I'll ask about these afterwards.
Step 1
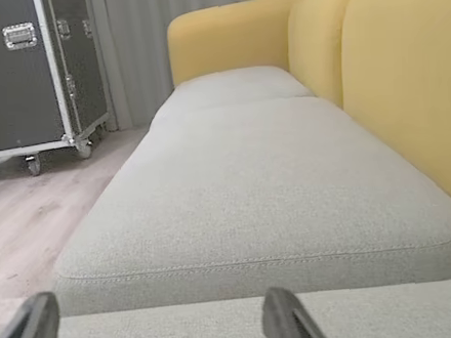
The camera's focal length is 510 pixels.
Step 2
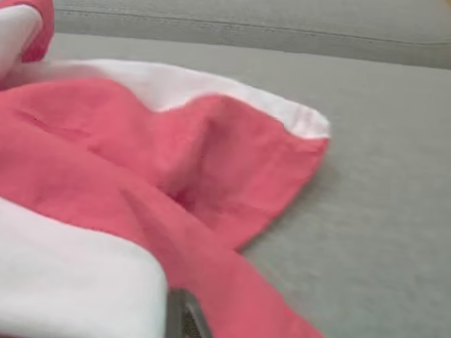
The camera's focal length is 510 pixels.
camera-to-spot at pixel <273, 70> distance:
32.4 cm.
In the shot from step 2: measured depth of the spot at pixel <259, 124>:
21.3 cm.
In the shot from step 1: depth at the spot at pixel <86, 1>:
329.2 cm.
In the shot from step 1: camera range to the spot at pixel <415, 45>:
94.4 cm.
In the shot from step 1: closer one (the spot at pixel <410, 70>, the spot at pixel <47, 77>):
The spot at pixel <410, 70>.
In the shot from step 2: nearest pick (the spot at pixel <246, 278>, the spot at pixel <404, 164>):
The spot at pixel <246, 278>.
